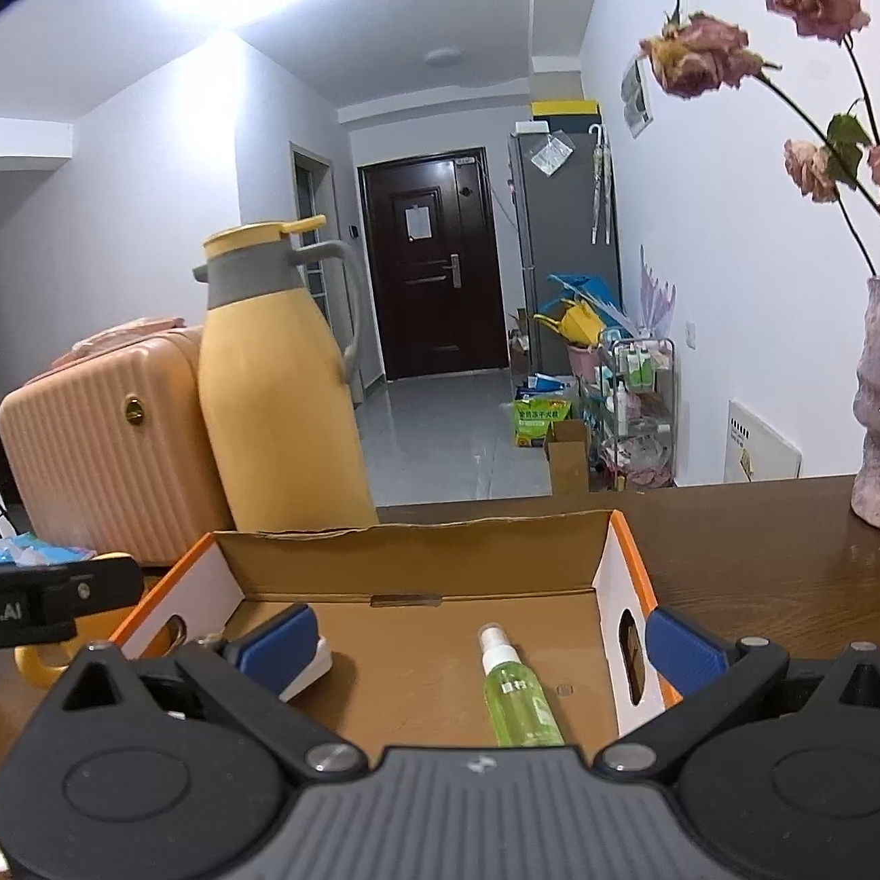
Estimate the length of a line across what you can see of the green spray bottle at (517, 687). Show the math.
Real span ≈ 3.2 cm
Edge pixels: (485, 701), (538, 679)
Span in the image = √((538 - 485)² + (701 - 679)²) = 57 px
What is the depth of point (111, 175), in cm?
198.2
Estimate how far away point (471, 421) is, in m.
3.402
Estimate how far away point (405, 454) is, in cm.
300.9
